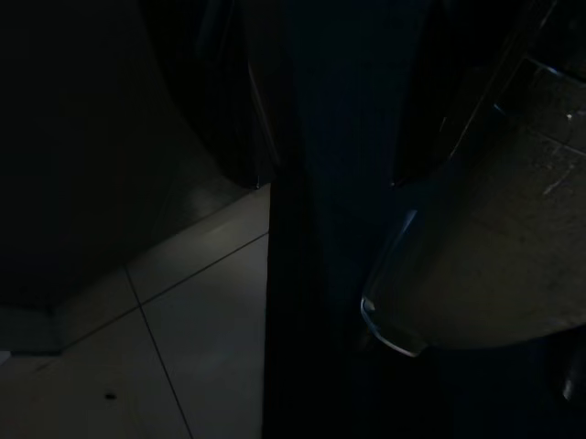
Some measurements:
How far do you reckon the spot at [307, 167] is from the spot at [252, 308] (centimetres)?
30.8
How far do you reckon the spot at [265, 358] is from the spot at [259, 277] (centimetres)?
14.7
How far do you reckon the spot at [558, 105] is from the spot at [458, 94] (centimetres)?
3.4
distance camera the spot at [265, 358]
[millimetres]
638
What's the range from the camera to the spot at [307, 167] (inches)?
30.0
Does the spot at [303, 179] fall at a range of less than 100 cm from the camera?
yes
